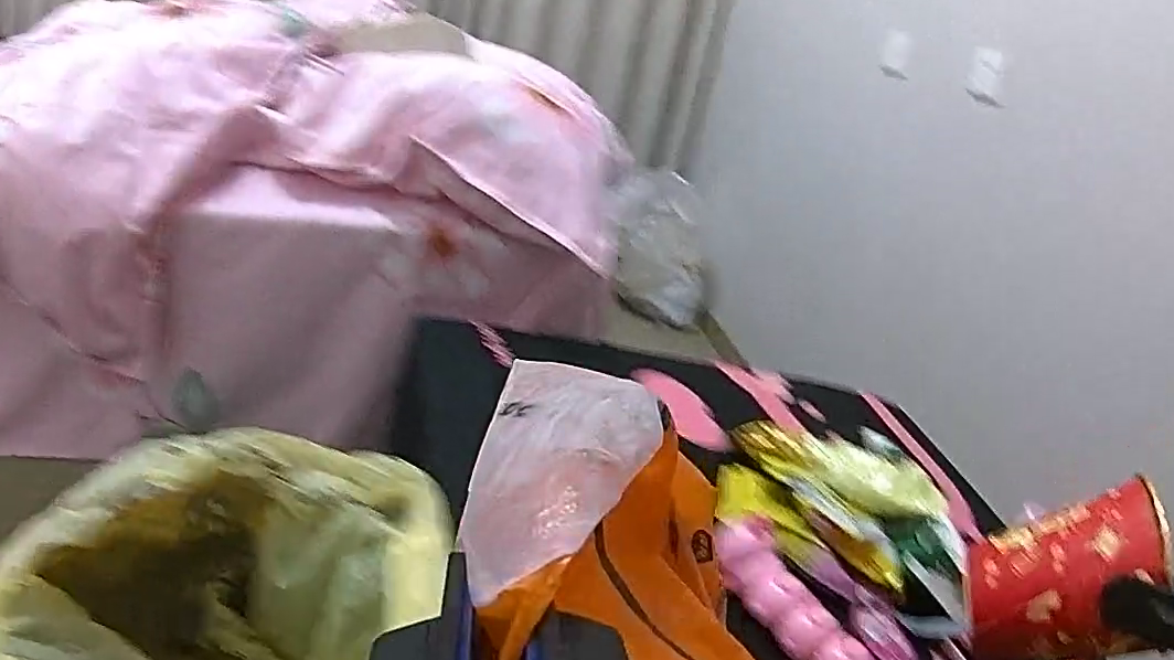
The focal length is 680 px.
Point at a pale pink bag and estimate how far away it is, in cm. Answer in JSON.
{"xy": [559, 479], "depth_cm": 11.7}
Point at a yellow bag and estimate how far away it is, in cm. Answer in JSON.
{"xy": [195, 578], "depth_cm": 35.2}
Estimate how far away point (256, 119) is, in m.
0.53
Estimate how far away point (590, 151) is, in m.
0.52
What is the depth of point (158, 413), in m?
0.60
